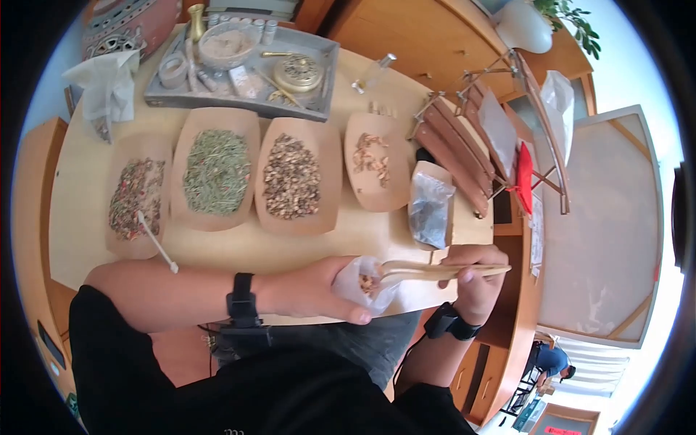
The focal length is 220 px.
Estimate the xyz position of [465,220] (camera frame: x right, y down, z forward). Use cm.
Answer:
(28.9, 0.7, 50.7)

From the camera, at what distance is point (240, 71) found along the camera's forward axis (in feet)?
0.856

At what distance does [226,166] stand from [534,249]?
0.993m

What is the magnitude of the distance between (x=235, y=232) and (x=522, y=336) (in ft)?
3.525

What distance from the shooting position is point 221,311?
0.716 ft

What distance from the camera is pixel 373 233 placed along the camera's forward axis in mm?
387

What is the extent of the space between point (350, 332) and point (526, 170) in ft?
1.911

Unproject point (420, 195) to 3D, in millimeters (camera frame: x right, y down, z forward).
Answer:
(138, -42, 420)

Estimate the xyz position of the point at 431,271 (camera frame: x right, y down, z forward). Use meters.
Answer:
(0.091, 0.062, 0.234)

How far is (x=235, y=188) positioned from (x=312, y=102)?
187 mm

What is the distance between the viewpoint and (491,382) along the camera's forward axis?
24.14 inches

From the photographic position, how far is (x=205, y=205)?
0.250m

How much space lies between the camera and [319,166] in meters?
0.333

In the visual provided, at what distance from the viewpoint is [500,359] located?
2.044 feet

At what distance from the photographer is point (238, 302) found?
221mm

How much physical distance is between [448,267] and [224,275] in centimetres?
26.5

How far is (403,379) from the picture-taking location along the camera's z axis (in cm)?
37.0

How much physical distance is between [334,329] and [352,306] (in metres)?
0.323
